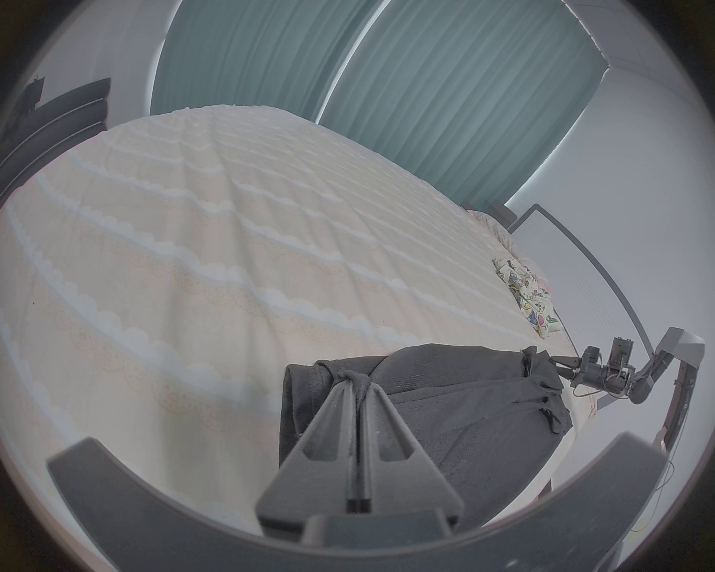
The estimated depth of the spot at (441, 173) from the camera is 1.402 m.
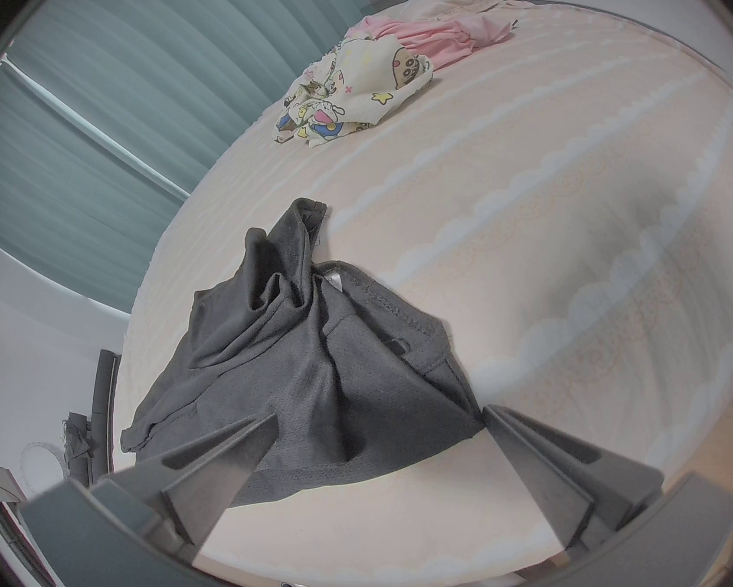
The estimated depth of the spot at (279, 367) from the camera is 0.135 m.
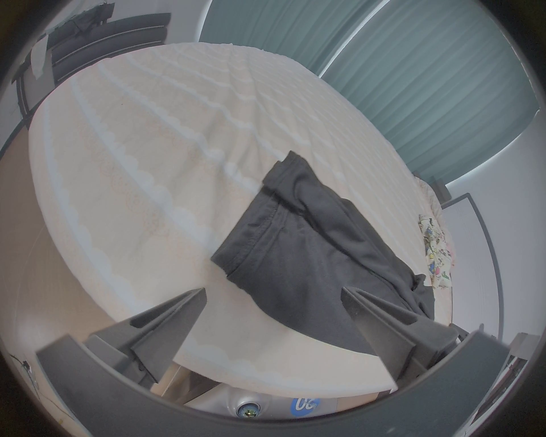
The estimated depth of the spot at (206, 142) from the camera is 0.155 m.
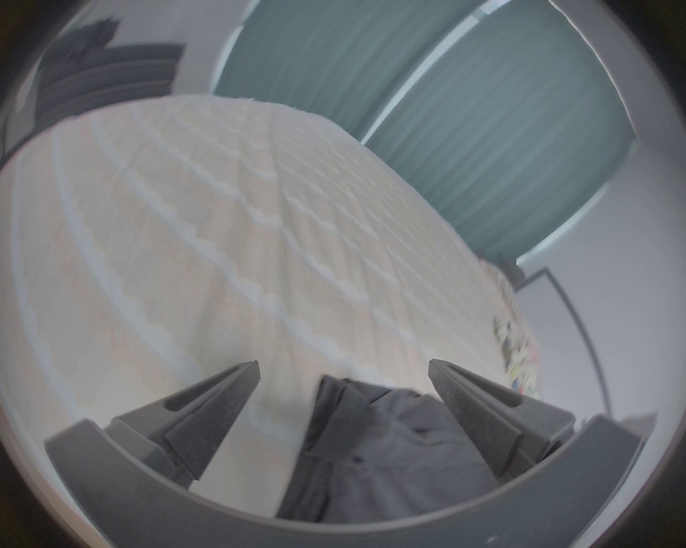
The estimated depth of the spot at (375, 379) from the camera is 0.167 m.
